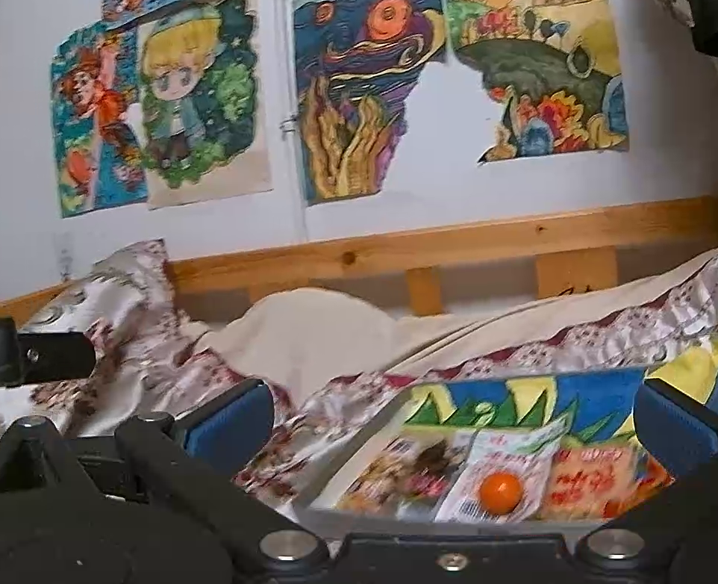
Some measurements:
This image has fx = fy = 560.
[request] Estimate depth: pixel (284, 98).
[reply] around 88.3 cm
[request] Compute the depth of the white packet @ (507, 455) in camera coordinates.
[reply] around 45.8 cm
[request] Given 39 cm, is the painted panel @ (522, 399) nearer the camera than that? Write 1 for yes and 0 for no.
[reply] 0
[request] What is the depth value of pixel (208, 313)?
[reply] around 92.3 cm
[request] Less than 100 cm from the camera: is that where pixel (551, 343) is? Write 1 for yes and 0 for no.
[reply] 1
[request] Estimate the distance that separates pixel (105, 275) and the painted panel @ (522, 399).
[reply] around 59.8 cm
